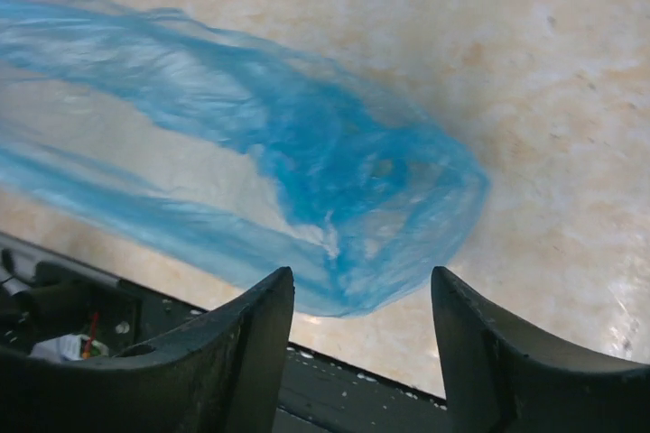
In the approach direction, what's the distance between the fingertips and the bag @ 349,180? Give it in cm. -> 16.3 cm
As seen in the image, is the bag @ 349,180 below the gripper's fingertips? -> no
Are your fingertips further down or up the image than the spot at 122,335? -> up
